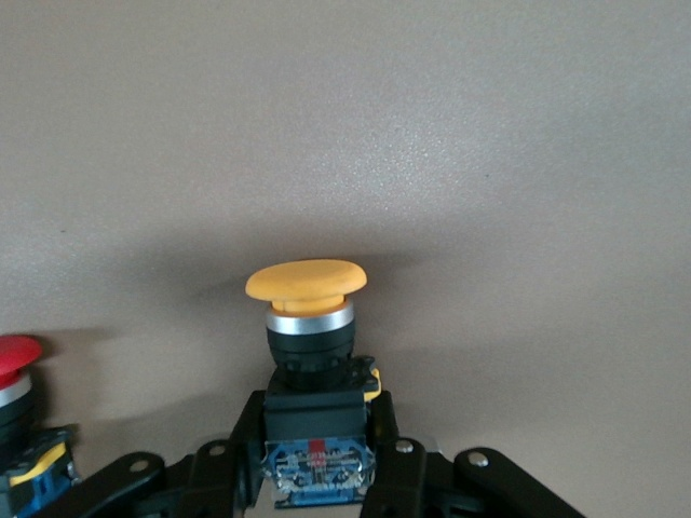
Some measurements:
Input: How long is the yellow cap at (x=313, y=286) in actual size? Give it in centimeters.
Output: It comes to about 3.9 cm.
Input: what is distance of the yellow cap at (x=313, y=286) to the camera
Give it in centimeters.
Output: Estimated at 13.2 cm.
